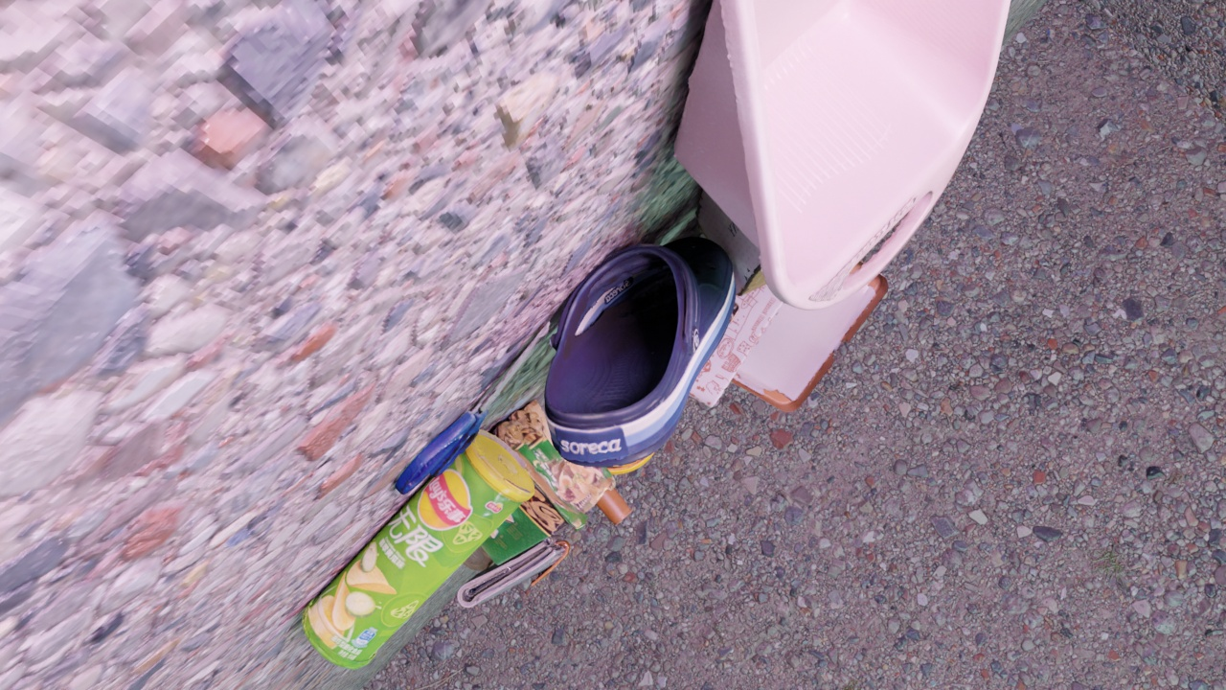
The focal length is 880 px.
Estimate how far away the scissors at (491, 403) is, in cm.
63.8
